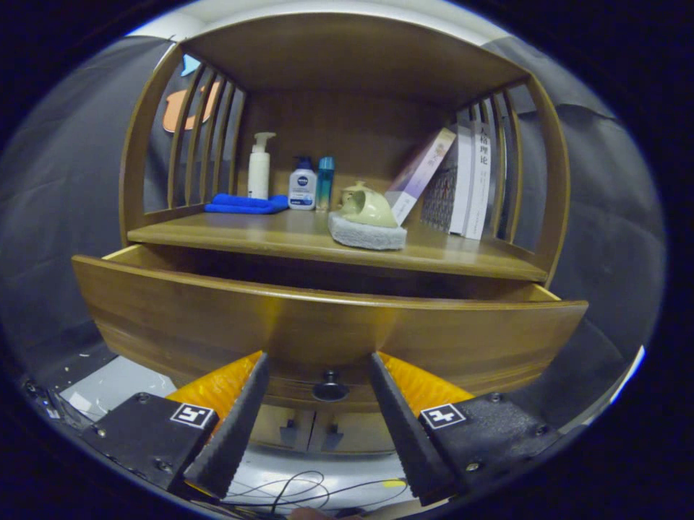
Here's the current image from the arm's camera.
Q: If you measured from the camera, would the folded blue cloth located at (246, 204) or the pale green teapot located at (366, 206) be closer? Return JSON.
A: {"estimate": "pale green teapot"}
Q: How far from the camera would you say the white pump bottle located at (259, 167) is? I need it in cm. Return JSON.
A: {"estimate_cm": 42.1}
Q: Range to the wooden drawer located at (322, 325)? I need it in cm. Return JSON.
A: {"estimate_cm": 13.0}
